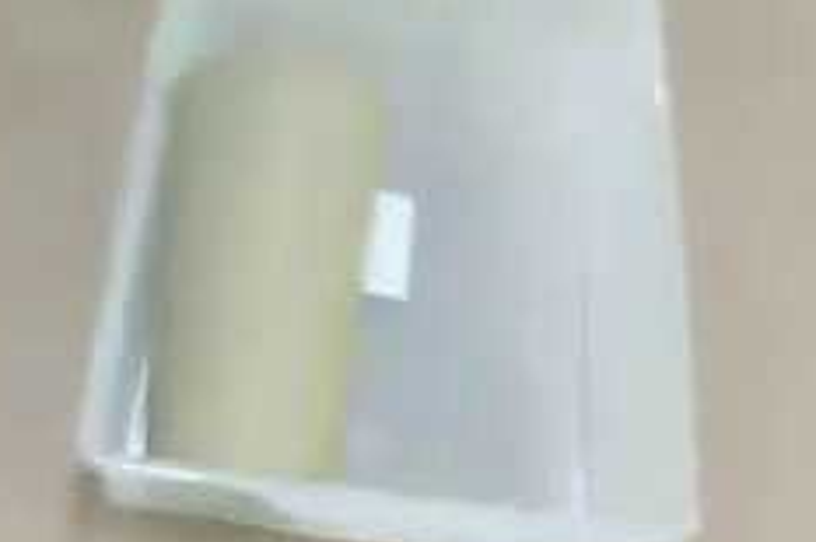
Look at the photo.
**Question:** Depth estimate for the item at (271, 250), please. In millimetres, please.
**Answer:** About 441 mm.

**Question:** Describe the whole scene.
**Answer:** A pale, see-through bin sits on a plain tan surface, seen from above. Inside it, on the left, is a long beige-yellow object with a small white rectangle at its right edge. The right side of the bin looks empty, and the picture is blurry.

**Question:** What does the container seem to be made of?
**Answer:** It seems to be made of pale, translucent plastic.

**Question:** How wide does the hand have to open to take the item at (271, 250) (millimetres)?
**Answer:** About 70 mm.

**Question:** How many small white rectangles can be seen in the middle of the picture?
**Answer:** Just one.

